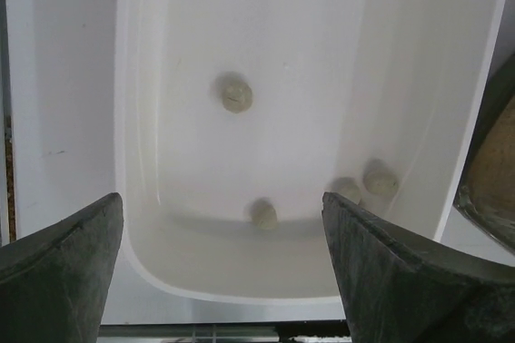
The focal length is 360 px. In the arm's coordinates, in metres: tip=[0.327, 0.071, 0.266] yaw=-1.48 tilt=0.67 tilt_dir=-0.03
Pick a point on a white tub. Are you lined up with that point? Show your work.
White tub: pixel (358, 38)
Going straight down, the gripper lands at: (202, 126)
Gap right in the image ≈ 0.175 m
Gap up in the image ≈ 0.095 m
Image right, in the arm's axes = (cos(yaw), sin(yaw)) = (cos(-1.48), sin(-1.48)) = (0.091, -0.996)
Image up, in the arm's axes = (-sin(yaw), cos(yaw)) = (0.996, 0.091)
Move = gap right * image right + gap up * image up = 0.175 * (0.091, -0.996) + 0.095 * (0.996, 0.091) = (0.111, -0.166) m
Target = tip + move = (0.327, 0.071) + (0.111, -0.166) = (0.438, -0.095) m
Distance to move = sqrt(0.111^2 + (-0.166)^2) = 0.200 m
Lined up (within 0.02 m)? 0.200 >= 0.02, so no
